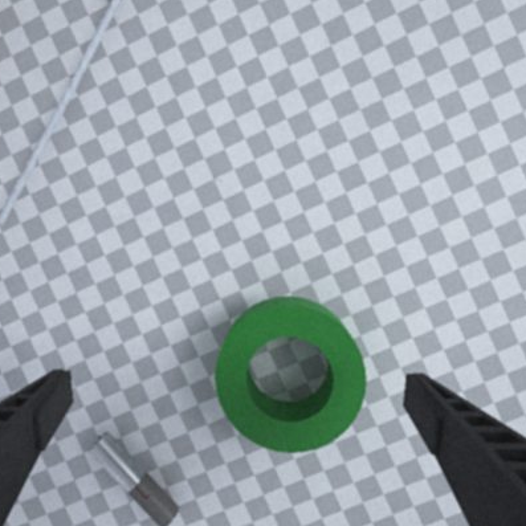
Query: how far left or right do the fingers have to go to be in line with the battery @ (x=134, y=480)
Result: It's 4.2 centimeters to the left.
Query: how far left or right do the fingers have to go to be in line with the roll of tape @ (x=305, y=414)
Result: It's 2.6 centimeters to the right.
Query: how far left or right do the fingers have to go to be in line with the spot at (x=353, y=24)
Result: It's 4.4 centimeters to the right.
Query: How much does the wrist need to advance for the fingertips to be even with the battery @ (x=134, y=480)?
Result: Approx. 3.2 centimeters.
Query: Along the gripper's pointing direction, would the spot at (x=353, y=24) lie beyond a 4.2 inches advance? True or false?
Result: false
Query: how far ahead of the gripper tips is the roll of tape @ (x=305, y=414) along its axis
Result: 2.9 centimeters or so.
